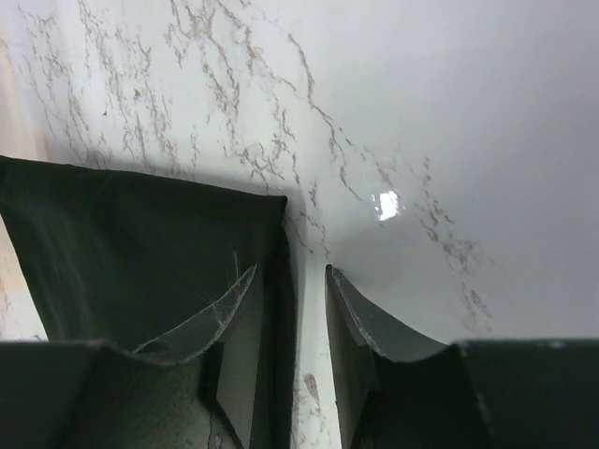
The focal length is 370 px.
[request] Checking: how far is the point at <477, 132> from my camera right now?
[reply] about 112 mm
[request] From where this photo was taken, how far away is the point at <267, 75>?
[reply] about 153 mm
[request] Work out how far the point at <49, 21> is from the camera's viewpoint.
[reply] about 244 mm
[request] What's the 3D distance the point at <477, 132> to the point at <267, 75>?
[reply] about 86 mm
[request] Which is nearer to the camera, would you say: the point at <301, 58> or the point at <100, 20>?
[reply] the point at <301, 58>
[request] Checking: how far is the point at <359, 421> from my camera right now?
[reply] about 73 mm
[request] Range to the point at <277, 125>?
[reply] about 155 mm
